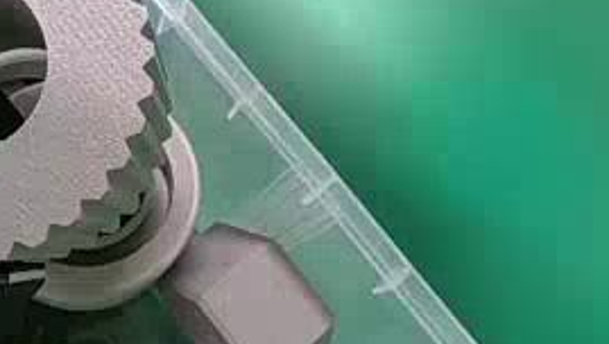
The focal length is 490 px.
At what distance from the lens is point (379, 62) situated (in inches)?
17.28

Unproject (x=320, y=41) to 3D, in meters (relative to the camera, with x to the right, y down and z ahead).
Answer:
(0.012, -0.108, 0.423)

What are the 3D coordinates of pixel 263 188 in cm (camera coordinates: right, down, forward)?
(-1.9, 0.8, 22.5)

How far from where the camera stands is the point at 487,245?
0.42 metres

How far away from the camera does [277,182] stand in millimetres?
214

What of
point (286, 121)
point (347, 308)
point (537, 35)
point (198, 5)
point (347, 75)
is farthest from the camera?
point (537, 35)

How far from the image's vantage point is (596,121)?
517 mm

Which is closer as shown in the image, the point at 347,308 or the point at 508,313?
the point at 347,308

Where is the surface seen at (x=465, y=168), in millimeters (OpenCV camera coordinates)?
(134, -2, 435)

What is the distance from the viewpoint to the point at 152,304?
287 millimetres

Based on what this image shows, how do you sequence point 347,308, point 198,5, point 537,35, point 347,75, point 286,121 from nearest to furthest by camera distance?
point 286,121, point 347,308, point 198,5, point 347,75, point 537,35

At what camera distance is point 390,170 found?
16.00 inches

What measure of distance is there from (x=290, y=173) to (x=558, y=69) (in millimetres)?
415

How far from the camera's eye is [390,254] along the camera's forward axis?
0.20 meters

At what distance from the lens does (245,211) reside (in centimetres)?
25.2

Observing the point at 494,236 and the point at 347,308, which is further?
the point at 494,236

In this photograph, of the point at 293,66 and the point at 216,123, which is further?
the point at 293,66

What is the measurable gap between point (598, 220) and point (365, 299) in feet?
1.14

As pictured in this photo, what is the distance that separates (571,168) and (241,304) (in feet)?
1.26

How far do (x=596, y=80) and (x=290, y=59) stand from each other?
0.33 m

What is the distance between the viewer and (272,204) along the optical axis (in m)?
0.23

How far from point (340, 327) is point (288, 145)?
0.10m

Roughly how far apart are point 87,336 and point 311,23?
301mm
